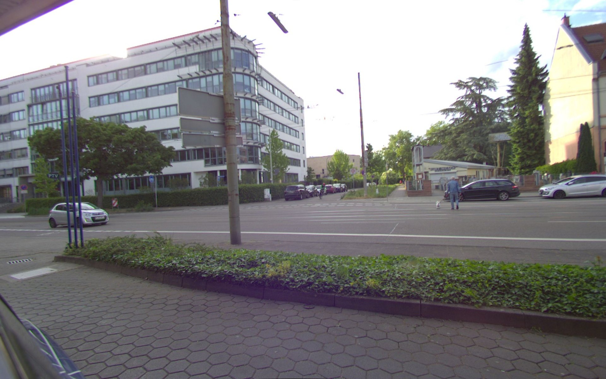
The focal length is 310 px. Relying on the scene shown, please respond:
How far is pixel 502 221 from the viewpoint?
1165 centimetres

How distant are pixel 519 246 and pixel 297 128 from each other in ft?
210

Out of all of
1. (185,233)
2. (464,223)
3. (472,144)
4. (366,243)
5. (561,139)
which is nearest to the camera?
(366,243)

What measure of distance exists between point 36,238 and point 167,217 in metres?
8.68

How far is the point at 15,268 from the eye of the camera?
24.4 ft

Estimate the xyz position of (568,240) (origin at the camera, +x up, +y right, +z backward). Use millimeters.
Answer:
(-1303, 6908, -8046)

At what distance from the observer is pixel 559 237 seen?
850 cm

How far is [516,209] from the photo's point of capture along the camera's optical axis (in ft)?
49.9

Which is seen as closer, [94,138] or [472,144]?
[94,138]

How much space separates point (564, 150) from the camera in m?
32.4

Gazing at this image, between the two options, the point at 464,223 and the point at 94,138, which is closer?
the point at 464,223

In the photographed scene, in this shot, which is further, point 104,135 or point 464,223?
point 104,135

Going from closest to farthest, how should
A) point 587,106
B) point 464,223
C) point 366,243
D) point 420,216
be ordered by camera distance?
1. point 366,243
2. point 464,223
3. point 420,216
4. point 587,106

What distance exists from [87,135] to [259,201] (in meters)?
17.3

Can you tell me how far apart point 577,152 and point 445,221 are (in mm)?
27372

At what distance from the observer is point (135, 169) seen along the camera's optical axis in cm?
2977

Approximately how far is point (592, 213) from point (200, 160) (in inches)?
1533

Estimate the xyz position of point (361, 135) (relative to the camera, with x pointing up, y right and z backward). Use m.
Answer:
(4.95, 6.13, -30.49)

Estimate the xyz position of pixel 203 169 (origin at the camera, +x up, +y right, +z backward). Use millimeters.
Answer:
(2409, -12703, -42052)

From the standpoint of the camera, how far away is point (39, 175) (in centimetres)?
4204

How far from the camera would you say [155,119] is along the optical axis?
1747 inches

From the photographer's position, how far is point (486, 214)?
13.8 meters

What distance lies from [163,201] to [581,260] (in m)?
34.7
